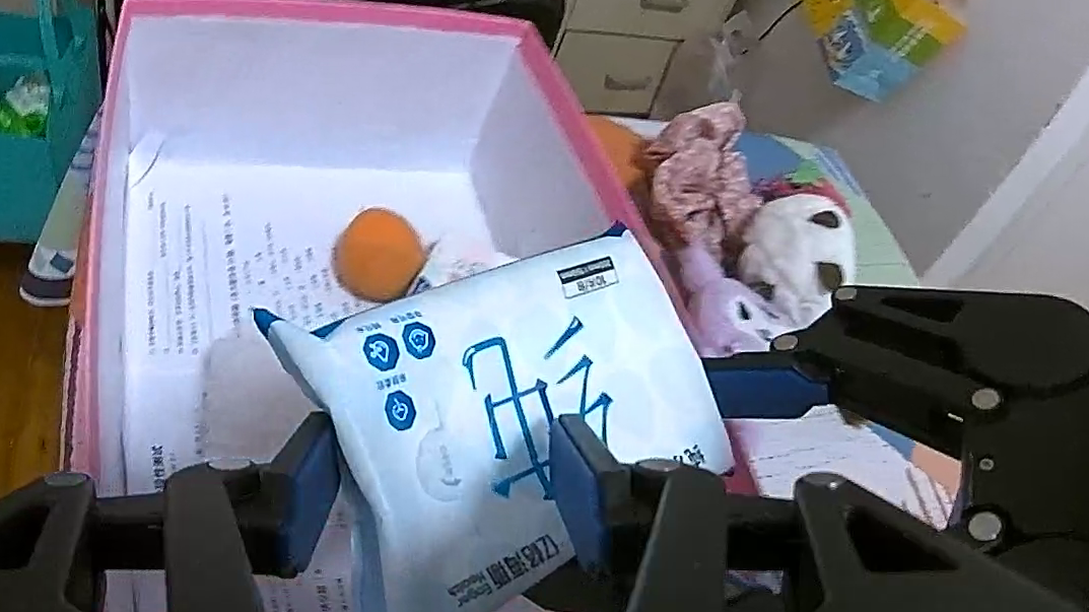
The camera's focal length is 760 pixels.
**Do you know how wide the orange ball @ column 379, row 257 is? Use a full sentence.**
The orange ball @ column 379, row 257 measures 4.0 centimeters across.

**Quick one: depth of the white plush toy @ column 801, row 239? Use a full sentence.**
In this image, the depth of the white plush toy @ column 801, row 239 is roughly 39.7 centimeters.

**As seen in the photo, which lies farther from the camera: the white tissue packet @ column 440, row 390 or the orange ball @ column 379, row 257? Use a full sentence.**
For the white tissue packet @ column 440, row 390 versus the orange ball @ column 379, row 257, the deeper object is the orange ball.

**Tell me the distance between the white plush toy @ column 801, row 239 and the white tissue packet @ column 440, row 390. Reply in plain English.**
Straight-line distance, the white plush toy @ column 801, row 239 to the white tissue packet @ column 440, row 390: 32.3 centimeters.

